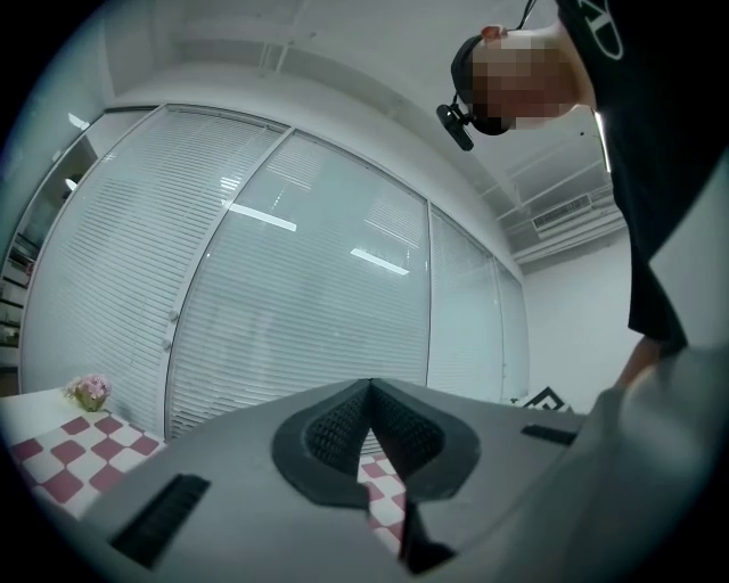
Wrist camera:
Operator: Quick one: how much further out is the spot at [277, 219] than the spot at [227, 239] in meters? Format: JSON
Robot: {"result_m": 0.12}
Operator: Quick one: how much further out is the spot at [467, 344] than the spot at [379, 370] in meters? Format: JSON
Robot: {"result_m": 0.37}
Operator: Quick one: how much further out is the spot at [435, 245] than the spot at [393, 320] in meters? Format: JSON
Robot: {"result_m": 0.34}
Operator: Now find how far the spot at [393, 320] is from the spot at [227, 239]. In meters, please. Format: JSON
Robot: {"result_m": 0.79}
Operator: what depth is the spot at [442, 338] at
In meters, please. Format: JSON
Robot: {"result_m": 0.96}
